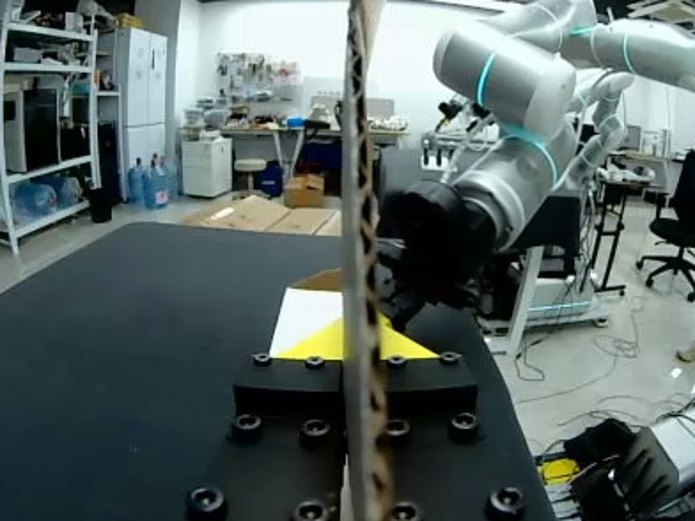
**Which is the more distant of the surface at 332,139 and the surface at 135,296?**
The surface at 332,139 is further.

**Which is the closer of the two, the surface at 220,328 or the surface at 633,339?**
The surface at 220,328.

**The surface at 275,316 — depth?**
Roughly 46.9cm from the viewpoint.

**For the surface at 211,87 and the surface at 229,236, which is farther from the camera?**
Looks like the surface at 211,87.

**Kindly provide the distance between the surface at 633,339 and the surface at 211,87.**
537.3cm

